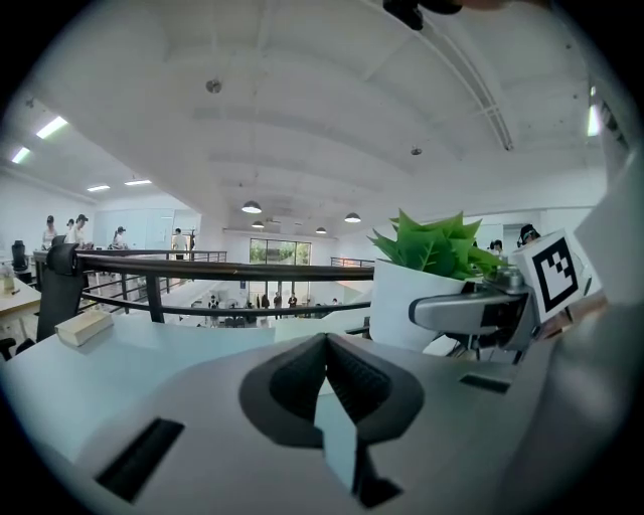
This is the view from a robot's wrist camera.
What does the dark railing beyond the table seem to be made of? The railing seems to be made of dark painted metal.
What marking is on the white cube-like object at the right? A black-and-white square marker pattern
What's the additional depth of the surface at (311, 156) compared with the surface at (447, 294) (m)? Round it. 3.3 m.
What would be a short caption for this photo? Gripper view of a table in a bright open workspace
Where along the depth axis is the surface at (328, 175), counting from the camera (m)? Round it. 4.2 m.
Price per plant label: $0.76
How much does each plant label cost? Each plant label costs $0.76.
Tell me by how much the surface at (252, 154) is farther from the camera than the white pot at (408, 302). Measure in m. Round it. 3.1 m.
